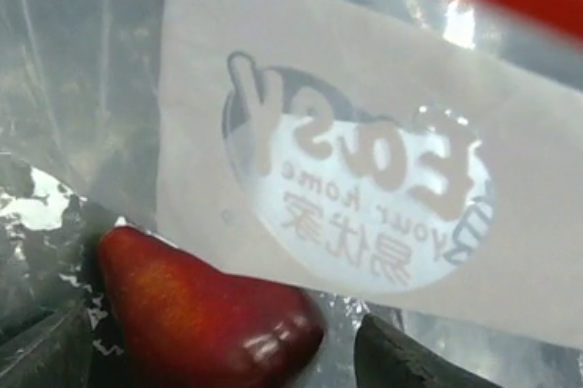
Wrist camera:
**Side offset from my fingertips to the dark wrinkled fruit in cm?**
0.1 cm to the right

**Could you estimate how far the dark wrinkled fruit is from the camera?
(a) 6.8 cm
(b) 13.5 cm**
(b) 13.5 cm

